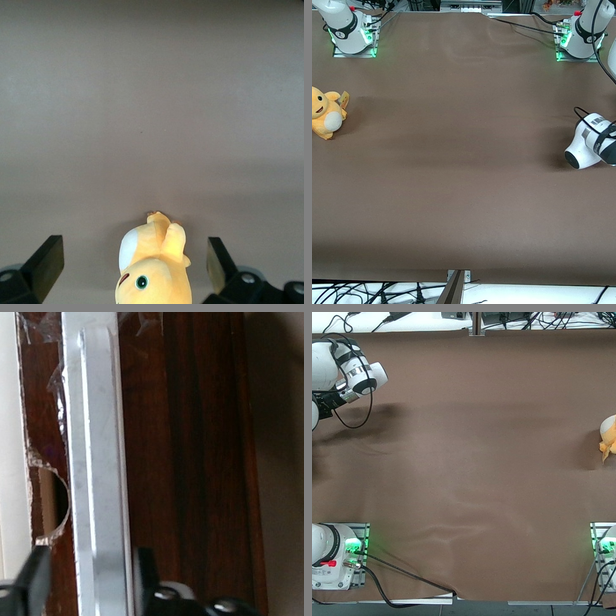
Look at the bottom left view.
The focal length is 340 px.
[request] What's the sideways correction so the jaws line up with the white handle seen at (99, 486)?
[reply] 6 mm right
